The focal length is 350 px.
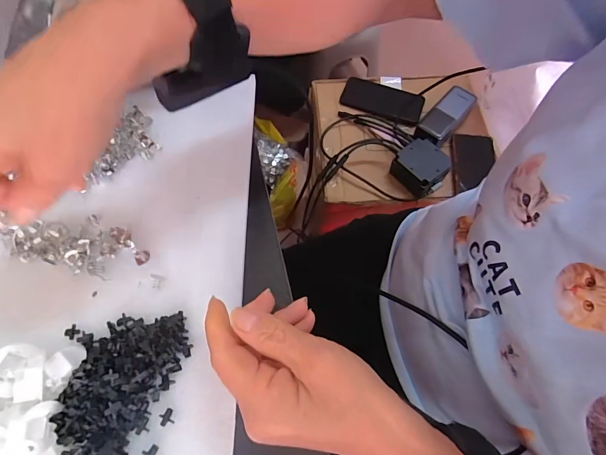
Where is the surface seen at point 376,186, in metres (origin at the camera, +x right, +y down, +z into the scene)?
(0.134, -0.074, 0.627)

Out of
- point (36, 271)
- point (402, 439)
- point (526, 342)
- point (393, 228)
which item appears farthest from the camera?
point (393, 228)

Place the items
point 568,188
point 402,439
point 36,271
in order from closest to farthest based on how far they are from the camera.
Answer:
point 402,439
point 568,188
point 36,271

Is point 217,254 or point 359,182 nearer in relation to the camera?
point 217,254

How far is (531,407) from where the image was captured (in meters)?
0.240

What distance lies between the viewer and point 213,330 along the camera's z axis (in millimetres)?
214

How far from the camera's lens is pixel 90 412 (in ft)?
0.697

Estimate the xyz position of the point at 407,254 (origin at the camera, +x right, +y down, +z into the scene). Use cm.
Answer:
(11.6, 3.0, 38.4)

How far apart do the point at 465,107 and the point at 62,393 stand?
719 millimetres

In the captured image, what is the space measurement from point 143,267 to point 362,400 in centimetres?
19.1

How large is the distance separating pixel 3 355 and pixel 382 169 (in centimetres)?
58.1

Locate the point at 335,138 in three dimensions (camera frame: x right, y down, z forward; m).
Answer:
(0.063, -0.175, 0.679)

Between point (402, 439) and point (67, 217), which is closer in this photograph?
point (402, 439)

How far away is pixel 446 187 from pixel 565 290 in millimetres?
442

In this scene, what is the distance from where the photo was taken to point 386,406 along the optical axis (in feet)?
0.620

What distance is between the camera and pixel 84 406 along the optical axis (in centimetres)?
21.5

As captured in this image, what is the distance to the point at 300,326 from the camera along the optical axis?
0.793 ft

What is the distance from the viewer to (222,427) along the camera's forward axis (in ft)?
0.762

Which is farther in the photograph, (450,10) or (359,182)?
(359,182)

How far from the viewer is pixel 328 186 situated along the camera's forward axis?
0.631m

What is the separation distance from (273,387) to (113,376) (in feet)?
0.375

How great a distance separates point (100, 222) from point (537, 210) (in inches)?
12.81

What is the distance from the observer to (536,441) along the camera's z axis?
24.3 cm
